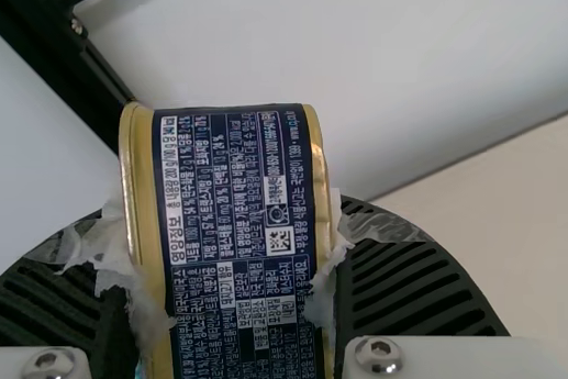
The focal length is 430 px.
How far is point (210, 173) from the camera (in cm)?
9.9
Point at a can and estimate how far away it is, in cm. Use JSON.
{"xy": [225, 186], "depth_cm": 9.9}
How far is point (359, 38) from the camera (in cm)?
43.2
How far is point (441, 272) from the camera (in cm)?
9.3
